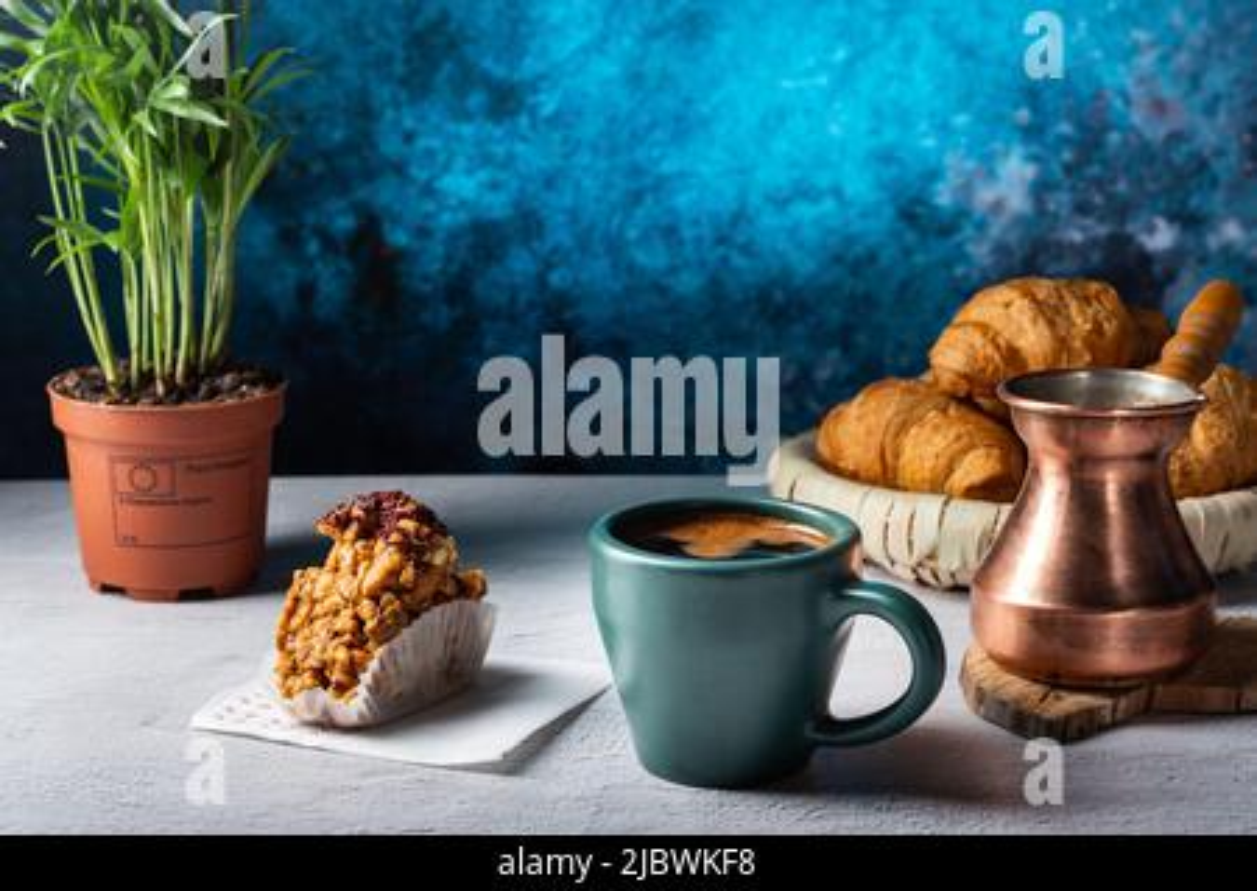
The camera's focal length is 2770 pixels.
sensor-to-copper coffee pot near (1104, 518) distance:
95.8 cm
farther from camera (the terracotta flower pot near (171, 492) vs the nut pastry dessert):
The terracotta flower pot
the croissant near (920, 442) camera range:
113.2 cm
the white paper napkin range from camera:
96.1 cm
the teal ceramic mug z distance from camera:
89.5 cm
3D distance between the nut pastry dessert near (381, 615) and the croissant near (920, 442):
27.7 cm
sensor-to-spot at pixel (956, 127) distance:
133.7 cm
